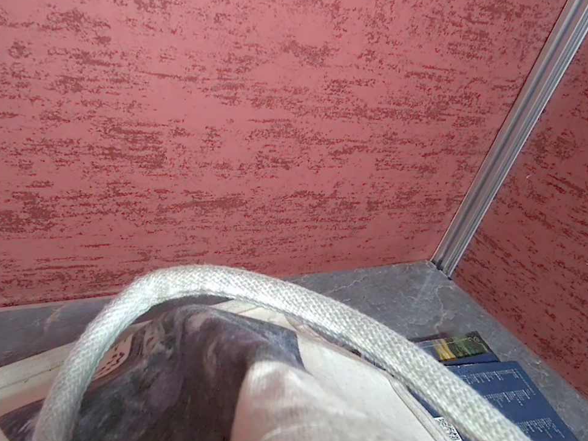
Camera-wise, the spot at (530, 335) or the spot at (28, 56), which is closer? The spot at (28, 56)
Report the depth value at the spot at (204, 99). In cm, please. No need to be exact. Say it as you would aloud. Forty-six centimetres
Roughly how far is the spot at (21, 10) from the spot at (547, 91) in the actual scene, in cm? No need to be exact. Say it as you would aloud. Seventy-eight centimetres
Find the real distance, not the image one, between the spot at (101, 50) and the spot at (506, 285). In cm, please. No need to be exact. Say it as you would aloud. Seventy-eight centimetres
